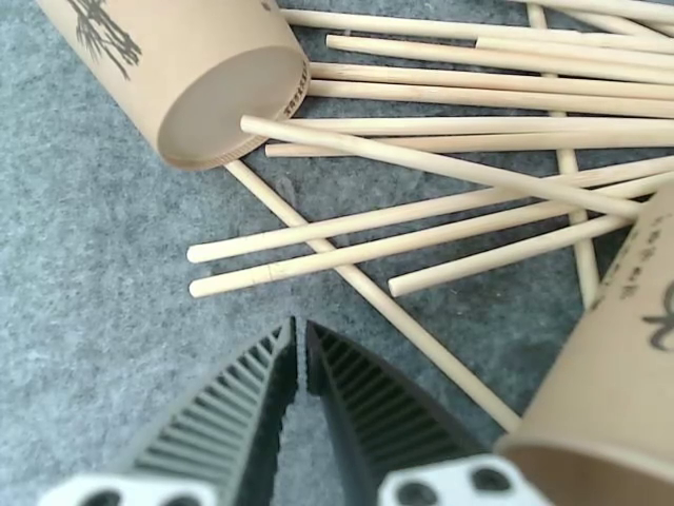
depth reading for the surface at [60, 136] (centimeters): 18
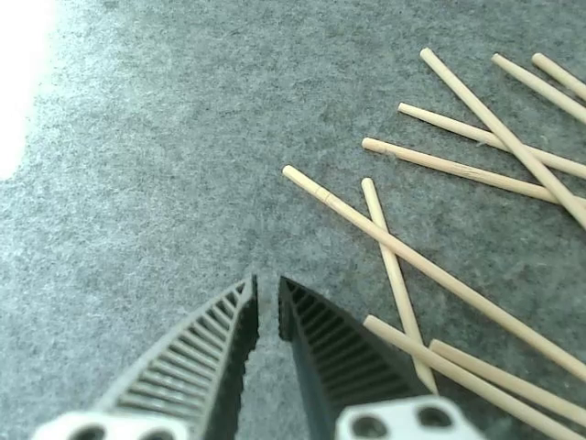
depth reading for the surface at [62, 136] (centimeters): 22
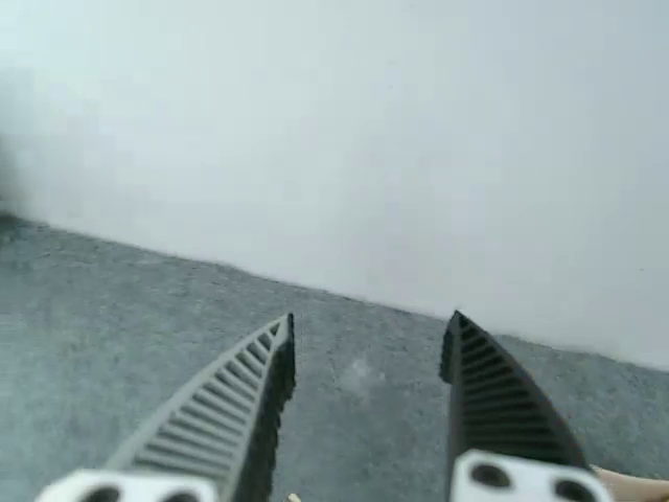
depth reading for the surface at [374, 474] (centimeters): 38
